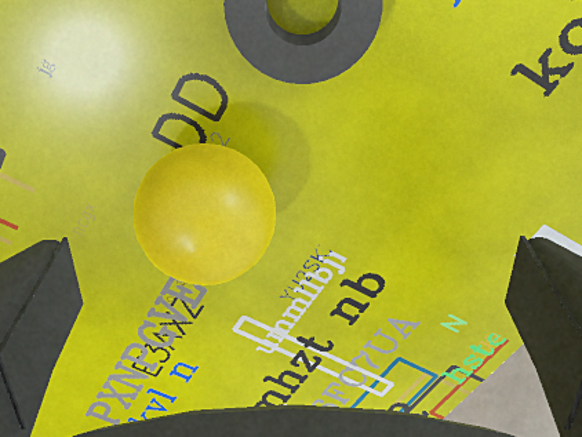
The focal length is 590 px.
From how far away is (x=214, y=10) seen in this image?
0.855ft

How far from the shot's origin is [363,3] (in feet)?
0.791

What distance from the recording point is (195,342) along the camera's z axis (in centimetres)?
36.5

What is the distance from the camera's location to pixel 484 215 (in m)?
0.317

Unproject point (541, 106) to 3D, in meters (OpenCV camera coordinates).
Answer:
(0.121, -0.054, 0.285)

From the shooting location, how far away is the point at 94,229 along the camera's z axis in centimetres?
32.2

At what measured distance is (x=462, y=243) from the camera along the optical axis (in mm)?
326

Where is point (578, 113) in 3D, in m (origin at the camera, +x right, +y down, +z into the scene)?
(0.140, -0.051, 0.287)

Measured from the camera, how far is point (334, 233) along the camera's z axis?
323 mm

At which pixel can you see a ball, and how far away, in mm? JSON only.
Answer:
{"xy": [204, 214], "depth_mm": 244}

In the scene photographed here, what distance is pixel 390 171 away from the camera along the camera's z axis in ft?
0.995
